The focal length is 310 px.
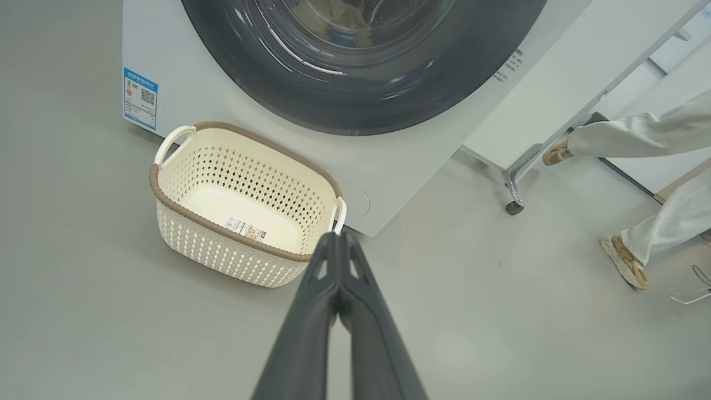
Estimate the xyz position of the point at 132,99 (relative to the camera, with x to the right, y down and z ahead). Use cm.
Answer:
(-40.7, -18.4, 53.0)

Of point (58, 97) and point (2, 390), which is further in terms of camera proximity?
point (58, 97)

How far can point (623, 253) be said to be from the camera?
1525 millimetres

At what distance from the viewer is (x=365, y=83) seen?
0.444 m

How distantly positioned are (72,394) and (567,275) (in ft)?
4.297

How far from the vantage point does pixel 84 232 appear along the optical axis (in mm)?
425

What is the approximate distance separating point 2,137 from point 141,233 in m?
0.287

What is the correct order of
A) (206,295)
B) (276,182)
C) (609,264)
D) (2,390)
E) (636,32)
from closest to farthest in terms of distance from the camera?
(2,390), (206,295), (276,182), (636,32), (609,264)

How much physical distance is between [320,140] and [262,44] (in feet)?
0.583

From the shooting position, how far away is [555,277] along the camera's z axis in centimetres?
105.0

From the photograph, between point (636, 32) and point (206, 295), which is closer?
point (206, 295)

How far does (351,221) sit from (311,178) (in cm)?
14.3

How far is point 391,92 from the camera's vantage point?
0.438 metres

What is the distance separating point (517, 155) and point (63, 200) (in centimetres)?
135.7

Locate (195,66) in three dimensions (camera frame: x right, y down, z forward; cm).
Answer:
(-25.8, -21.5, 47.6)

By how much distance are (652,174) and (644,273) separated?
7.780 feet

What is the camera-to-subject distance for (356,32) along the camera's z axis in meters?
0.447

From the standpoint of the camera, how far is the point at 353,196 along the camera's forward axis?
0.615 metres

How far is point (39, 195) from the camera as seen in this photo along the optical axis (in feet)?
1.388

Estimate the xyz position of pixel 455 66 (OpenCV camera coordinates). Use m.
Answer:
(0.130, -0.174, 0.405)

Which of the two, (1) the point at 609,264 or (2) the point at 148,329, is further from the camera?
(1) the point at 609,264

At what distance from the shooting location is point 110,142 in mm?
543

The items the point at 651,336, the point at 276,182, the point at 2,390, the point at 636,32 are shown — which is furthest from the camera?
the point at 651,336
